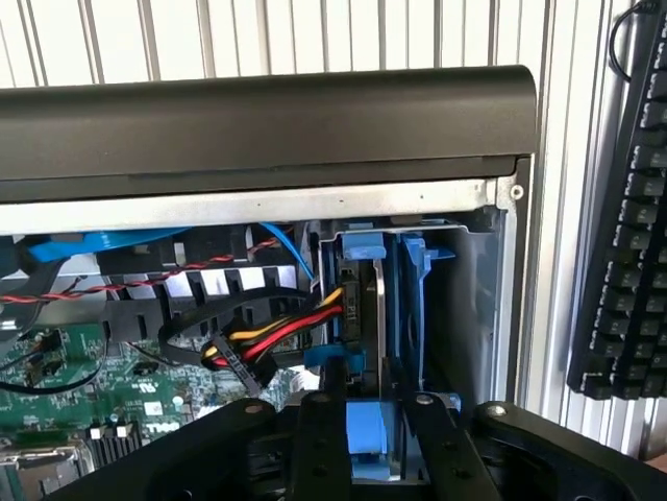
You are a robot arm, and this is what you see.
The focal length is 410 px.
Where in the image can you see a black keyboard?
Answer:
<632, 208>
